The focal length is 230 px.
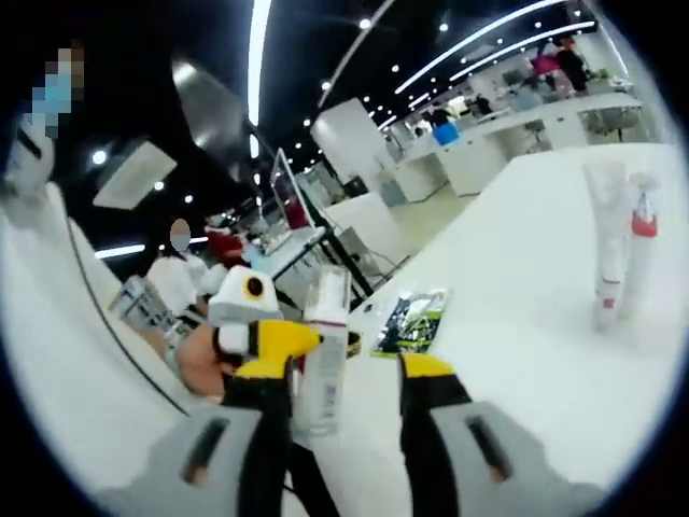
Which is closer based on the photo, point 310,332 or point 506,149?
point 310,332

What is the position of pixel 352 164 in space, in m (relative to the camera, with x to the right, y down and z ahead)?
(0.125, -1.853, 4.284)

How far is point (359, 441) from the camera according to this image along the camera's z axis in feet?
0.724

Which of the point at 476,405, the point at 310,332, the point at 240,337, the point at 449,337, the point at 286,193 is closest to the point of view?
the point at 476,405

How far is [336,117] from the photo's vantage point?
4.017 meters

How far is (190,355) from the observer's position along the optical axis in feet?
0.598

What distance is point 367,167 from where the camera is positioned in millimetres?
4288

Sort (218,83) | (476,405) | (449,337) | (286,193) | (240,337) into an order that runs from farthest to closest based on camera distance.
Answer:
(286,193) > (218,83) > (449,337) > (240,337) > (476,405)

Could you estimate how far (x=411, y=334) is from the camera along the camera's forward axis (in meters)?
0.347

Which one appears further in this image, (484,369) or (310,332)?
(484,369)

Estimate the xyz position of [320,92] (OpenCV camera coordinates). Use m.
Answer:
(-0.477, -3.006, 3.315)

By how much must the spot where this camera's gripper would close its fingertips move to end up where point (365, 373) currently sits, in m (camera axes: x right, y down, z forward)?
(0.020, 0.136, 0.206)

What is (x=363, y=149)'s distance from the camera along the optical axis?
4219 mm

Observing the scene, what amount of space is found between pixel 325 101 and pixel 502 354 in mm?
4895

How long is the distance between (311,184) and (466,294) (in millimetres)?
4942

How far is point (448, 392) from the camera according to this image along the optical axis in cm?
6.8

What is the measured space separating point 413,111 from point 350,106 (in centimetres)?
161.0

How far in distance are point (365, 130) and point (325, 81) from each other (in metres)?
1.476

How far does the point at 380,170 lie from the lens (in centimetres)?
410.2

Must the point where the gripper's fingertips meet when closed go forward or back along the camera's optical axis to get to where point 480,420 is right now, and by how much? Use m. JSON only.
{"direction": "back", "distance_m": 0.081}

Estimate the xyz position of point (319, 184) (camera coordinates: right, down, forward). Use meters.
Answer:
(-0.613, -1.617, 4.899)

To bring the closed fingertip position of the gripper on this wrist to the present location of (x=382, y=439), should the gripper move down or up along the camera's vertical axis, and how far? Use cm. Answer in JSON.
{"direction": "down", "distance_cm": 17.2}

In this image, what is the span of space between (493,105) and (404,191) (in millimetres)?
3521

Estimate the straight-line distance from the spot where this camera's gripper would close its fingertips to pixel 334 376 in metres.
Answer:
0.031

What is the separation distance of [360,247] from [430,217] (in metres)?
1.272

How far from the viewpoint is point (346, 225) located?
1.951 metres

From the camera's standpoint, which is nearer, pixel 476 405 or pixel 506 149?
pixel 476 405
